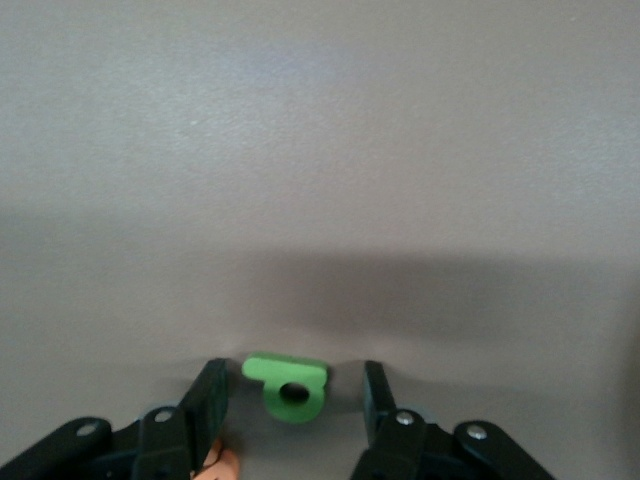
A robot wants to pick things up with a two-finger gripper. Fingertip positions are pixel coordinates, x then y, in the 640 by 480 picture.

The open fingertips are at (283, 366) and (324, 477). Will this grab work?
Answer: No

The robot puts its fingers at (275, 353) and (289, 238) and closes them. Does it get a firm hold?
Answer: No

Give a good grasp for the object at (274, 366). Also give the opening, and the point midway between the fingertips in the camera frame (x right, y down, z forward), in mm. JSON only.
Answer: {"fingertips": [[280, 438], [291, 328]], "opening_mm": 46, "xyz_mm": [-15, 57, 153]}

